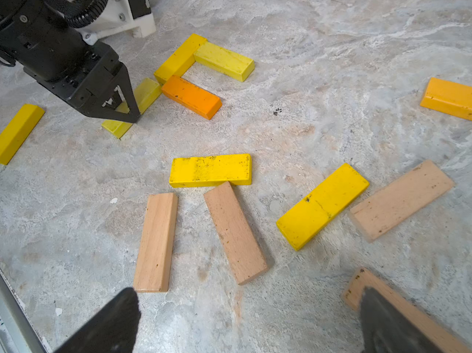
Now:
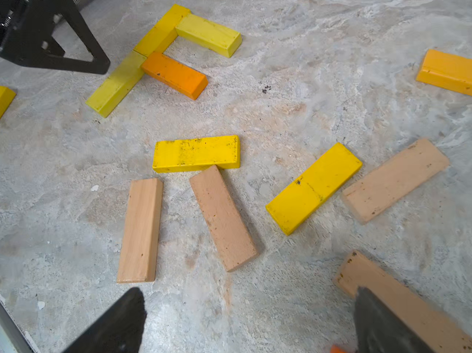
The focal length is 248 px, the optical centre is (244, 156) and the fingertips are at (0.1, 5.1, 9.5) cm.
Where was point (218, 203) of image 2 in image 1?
[230, 218]
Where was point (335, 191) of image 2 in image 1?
[343, 209]
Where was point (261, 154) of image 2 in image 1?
[272, 172]
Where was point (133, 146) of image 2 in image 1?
[151, 162]
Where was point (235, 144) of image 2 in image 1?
[247, 162]
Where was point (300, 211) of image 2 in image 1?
[309, 227]
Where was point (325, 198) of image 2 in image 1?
[333, 215]
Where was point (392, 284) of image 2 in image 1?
[400, 301]
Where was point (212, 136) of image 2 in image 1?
[225, 155]
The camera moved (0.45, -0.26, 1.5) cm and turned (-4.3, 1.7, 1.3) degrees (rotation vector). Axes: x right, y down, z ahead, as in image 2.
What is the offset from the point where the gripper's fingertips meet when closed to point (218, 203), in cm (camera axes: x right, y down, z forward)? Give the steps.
Same point in image 1: (230, 218)
Lens distortion: small
With the camera's turn undone = (230, 218) rotated by (4.3, -1.7, -1.3) degrees = (224, 199)
Parallax in x = 224 - 218 = 6 px, too small to triangulate
Depth: about 23.0 cm
Right of the camera: about -2.4 cm
Down from the camera: about 4.1 cm
From the fingertips = (right, down, depth) - fingertips = (-2.4, 4.1, 23.0) - (0.1, 5.1, 9.5) = (-2.5, -1.0, 13.5) cm
Between the fingers? no
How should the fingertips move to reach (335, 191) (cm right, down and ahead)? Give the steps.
Same point in image 1: (343, 209)
Lens distortion: small
With the camera's turn undone = (343, 209) rotated by (4.3, -1.7, -1.3) degrees = (334, 187)
Parallax in y = 187 - 191 = -4 px, too small to triangulate
Depth: about 23.0 cm
Right of the camera: about 8.4 cm
Down from the camera: about 3.0 cm
From the fingertips = (right, down, depth) - fingertips = (8.4, 3.0, 23.0) - (0.1, 5.1, 9.5) = (8.3, -2.1, 13.5) cm
Between the fingers? no
